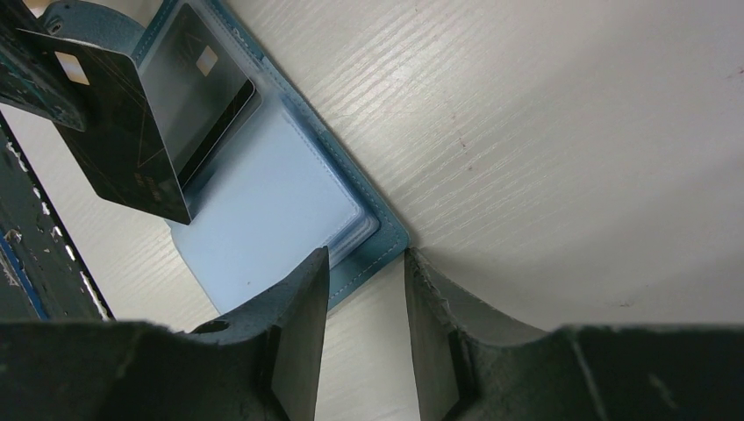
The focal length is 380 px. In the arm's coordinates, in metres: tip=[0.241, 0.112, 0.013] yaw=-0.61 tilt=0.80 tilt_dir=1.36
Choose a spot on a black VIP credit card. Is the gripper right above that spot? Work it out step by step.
Black VIP credit card: at (200, 89)
Going straight down, the gripper lands at: (371, 250)
Gap right in the picture ≈ -0.084 m
Gap up in the picture ≈ 0.067 m
Picture right, in the arm's axes = (cos(yaw), sin(yaw)) = (cos(-0.61), sin(-0.61)) = (0.820, -0.573)
Picture up, in the arm's axes = (-sin(yaw), cos(yaw)) = (0.573, 0.820)
Move = gap right × picture right + gap up × picture up = -0.084 × (0.820, -0.573) + 0.067 × (0.573, 0.820) = (-0.030, 0.103) m
Target = tip + move = (0.241, 0.112) + (-0.030, 0.103) = (0.211, 0.215) m
Length of the move = √((-0.030)² + 0.103²) = 0.107 m
Lined up (within 0.02 m)? 0.107 ≥ 0.02, so no
